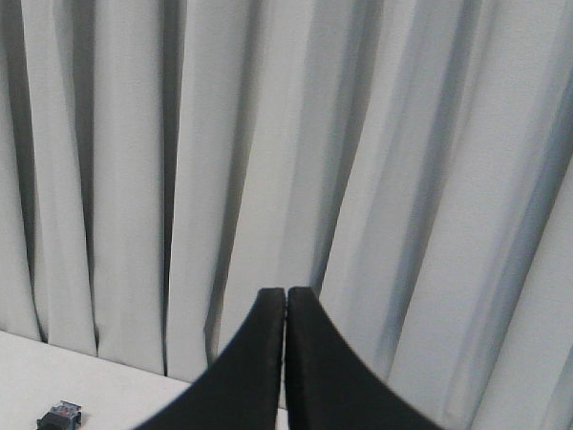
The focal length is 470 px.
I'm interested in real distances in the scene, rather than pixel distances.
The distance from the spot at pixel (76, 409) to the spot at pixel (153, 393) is 11.6 cm.
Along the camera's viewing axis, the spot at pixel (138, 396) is 70.9 cm out.
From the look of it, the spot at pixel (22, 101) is 65.6 cm from the camera.
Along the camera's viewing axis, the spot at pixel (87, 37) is 59.7 cm out.
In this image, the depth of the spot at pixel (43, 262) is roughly 73.5 cm.
